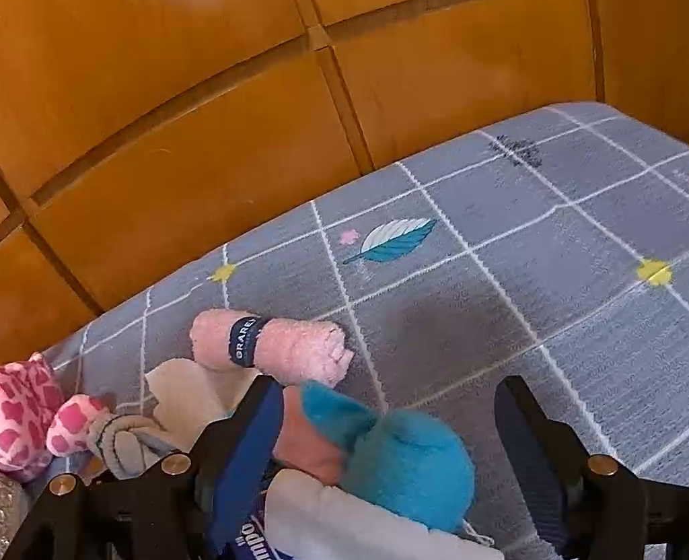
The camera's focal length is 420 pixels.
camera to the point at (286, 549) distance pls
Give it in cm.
About 15.9 cm.
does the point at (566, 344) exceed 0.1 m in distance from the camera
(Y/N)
Y
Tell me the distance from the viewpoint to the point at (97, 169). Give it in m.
0.387 m.
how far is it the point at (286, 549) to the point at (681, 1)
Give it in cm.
My estimate is 88.2 cm.
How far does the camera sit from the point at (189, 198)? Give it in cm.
Estimated at 44.2 cm.
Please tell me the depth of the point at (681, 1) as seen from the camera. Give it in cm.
40.5 cm, roughly.
